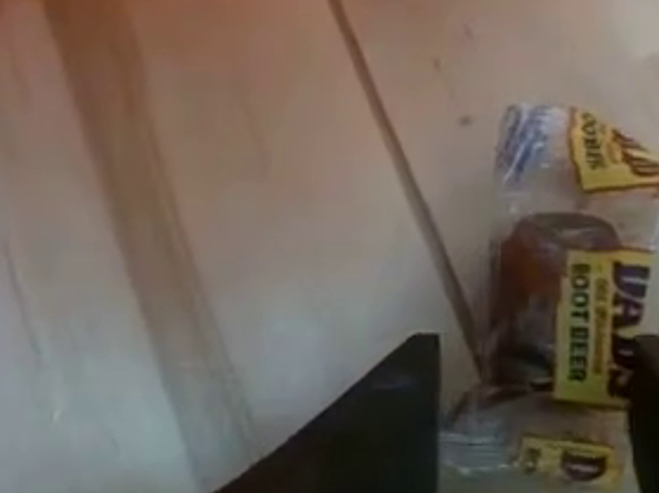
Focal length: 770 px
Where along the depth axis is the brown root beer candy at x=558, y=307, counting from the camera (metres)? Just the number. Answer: 0.099
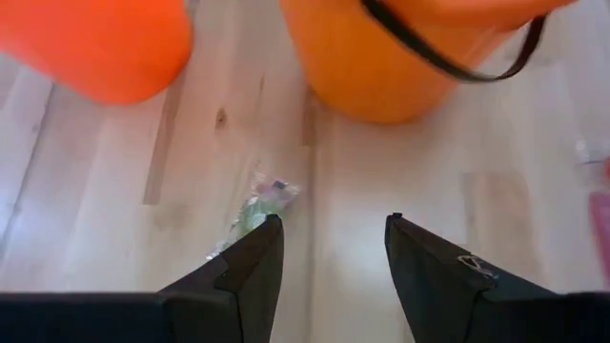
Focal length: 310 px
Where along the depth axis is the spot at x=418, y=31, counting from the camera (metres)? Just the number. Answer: 0.104
